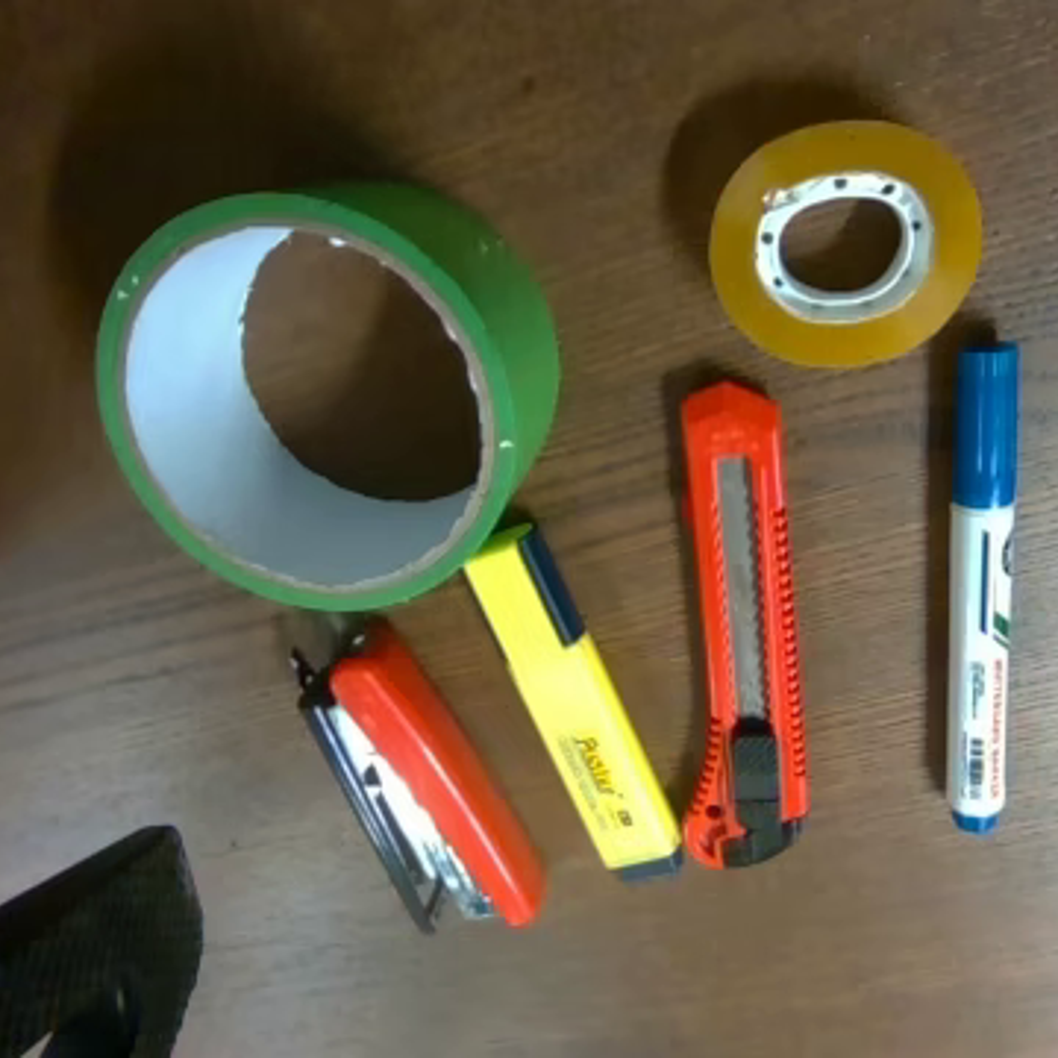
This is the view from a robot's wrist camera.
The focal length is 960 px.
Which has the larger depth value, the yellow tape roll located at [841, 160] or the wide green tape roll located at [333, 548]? the wide green tape roll
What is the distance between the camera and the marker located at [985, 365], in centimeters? 21.8 centimeters
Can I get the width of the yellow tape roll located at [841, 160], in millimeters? 57 millimeters
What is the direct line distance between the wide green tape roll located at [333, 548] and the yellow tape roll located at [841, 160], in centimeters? 14.5 centimeters
